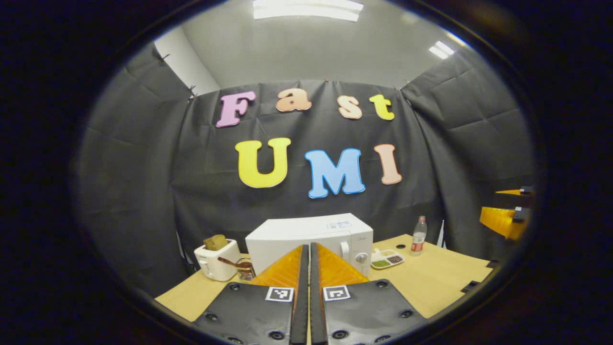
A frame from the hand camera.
Prompt: depth check: the microwave located at x=310, y=236 vs point x=318, y=64, which is farther
Answer in a sentence.
Response: The farther one is point x=318, y=64.

Prompt: What's the as-the-crow-flies distance from the microwave located at x=310, y=236 to point x=353, y=155? Answer in inches. Tell me briefly.
Response: Estimated: 27.6 inches.

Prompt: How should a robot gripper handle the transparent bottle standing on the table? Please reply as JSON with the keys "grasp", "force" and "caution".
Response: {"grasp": "close the fingers around the body from the side", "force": "gentle to moderate", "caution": "keep it upright and avoid squeezing it hard"}

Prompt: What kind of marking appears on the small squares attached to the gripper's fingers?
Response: The squares bear black-and-white patterns resembling fiducial markers.

Prompt: Estimate the distance from the camera to point x=413, y=142. Answer in inches. Tell me briefly.
Response: Maybe 38.9 inches.

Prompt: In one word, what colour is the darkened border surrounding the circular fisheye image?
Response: Black

Prompt: Using depth, how far is point x=413, y=142 from point x=272, y=224? Answer in inches. Tell me briefly.
Response: About 47.6 inches.

